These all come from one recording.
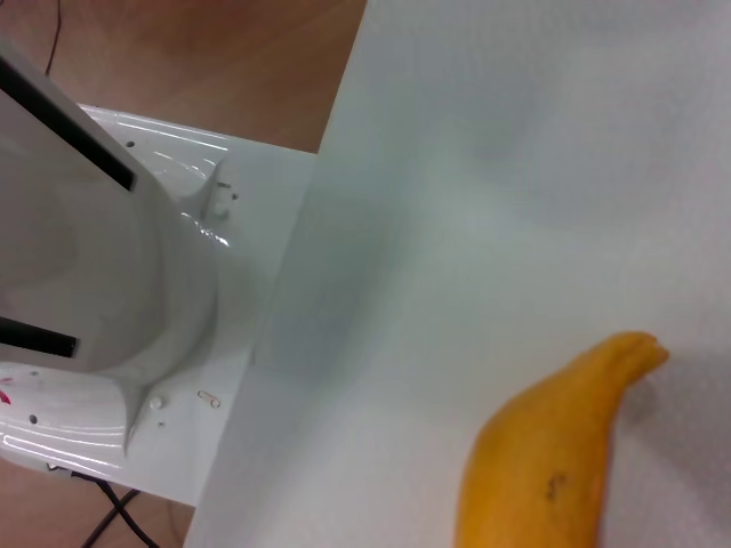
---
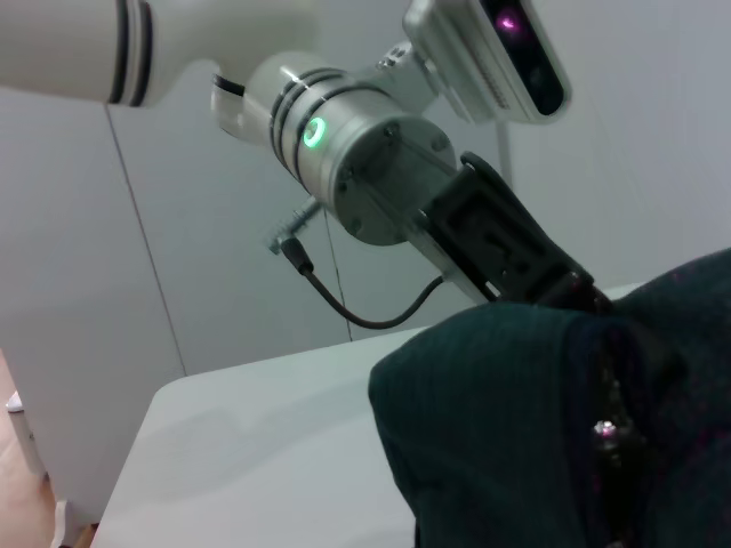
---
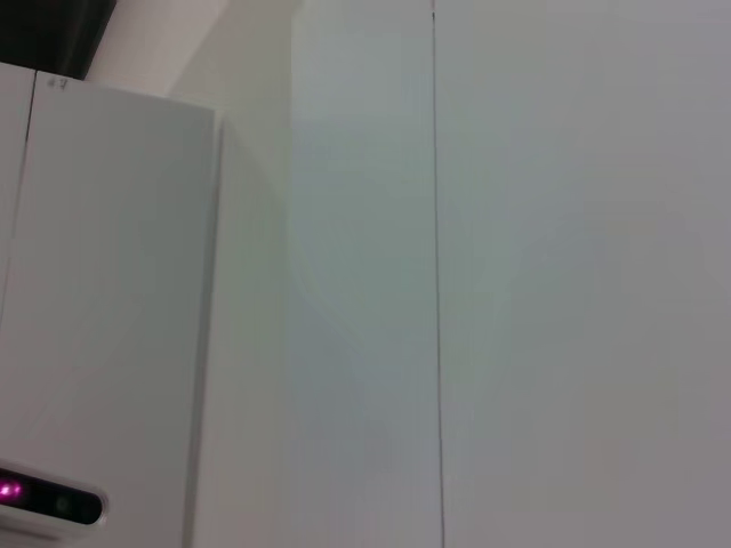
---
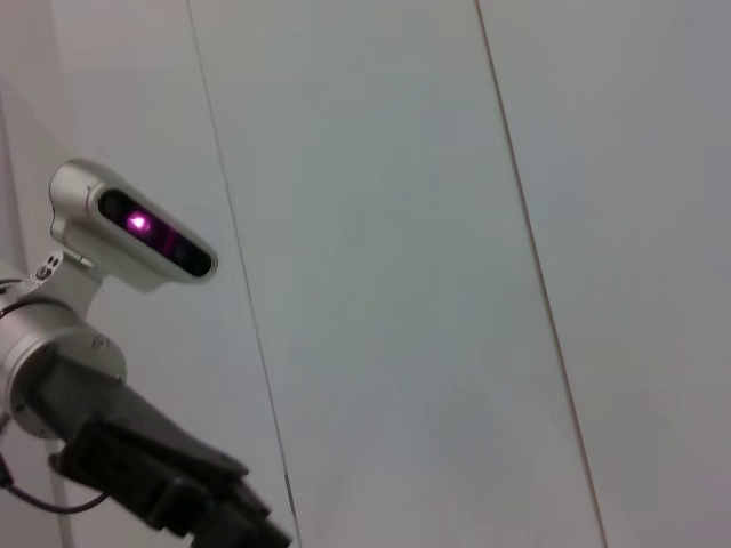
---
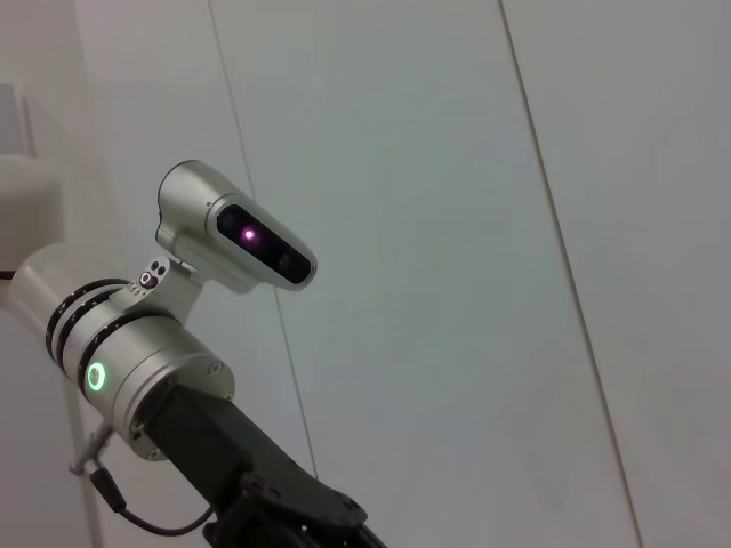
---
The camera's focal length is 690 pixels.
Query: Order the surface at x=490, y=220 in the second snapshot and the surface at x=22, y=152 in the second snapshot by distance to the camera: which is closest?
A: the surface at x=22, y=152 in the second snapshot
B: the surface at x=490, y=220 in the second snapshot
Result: B
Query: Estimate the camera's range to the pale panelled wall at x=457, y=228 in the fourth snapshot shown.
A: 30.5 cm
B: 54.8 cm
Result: B
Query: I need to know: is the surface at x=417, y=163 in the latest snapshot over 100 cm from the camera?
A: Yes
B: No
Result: B
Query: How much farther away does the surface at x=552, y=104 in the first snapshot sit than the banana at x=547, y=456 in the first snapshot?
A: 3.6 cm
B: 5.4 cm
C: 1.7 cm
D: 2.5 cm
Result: B
